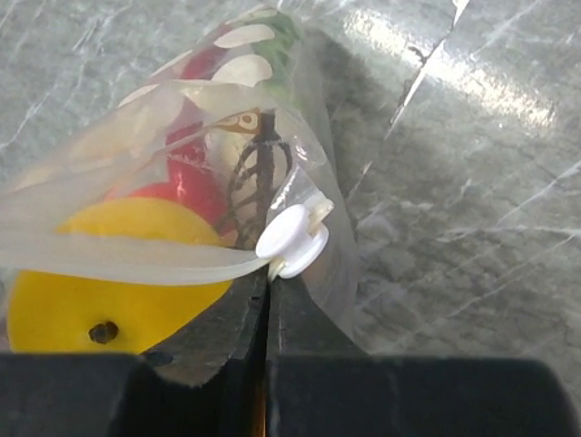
Input: Could you work out the distance between the spot at pixel (438, 399) and the white slider seen at (293, 236)? Answer in centimeters.
Output: ~9.1 centimeters
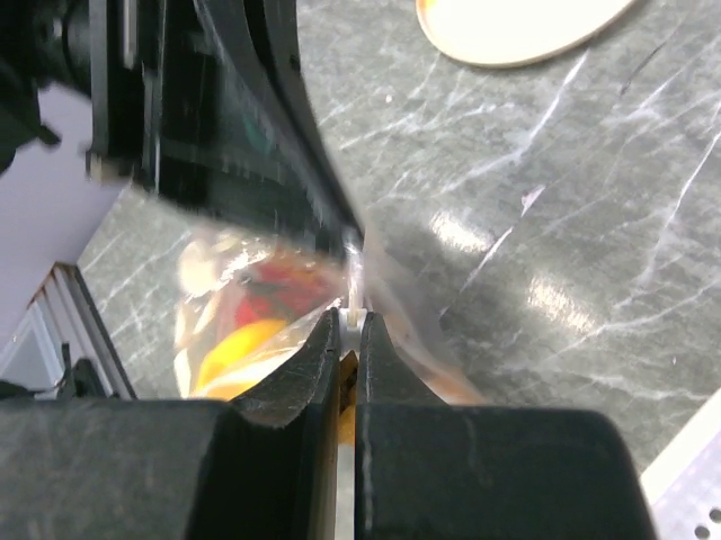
Input: Could you work out the distance between the spot at pixel (619, 313) and the white zipper seen at (354, 287)? Answer in centimeters.
Output: ~21.0 centimeters
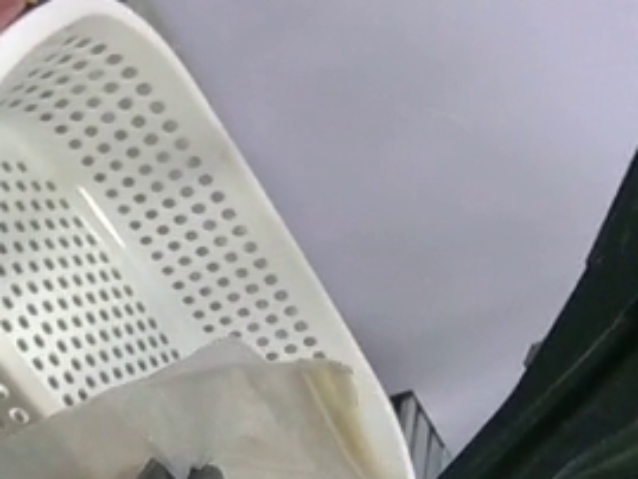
Input: Could you work out the distance between the spot at pixel (513, 29) and the spot at pixel (553, 179)? Answer in centimeters.
Output: ~12.3 centimeters
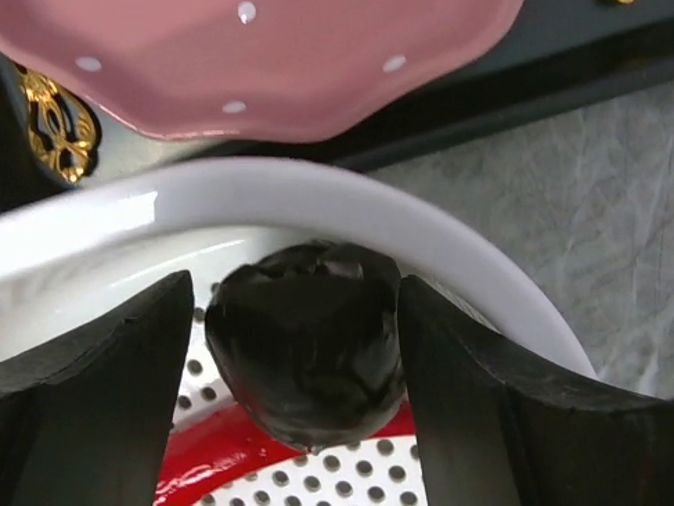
Input: Could you work out the distance between the spot at pixel (435, 38) and the pink dotted plate seen at (259, 2)? Answer in centimeters.
Output: ~5.3 centimeters
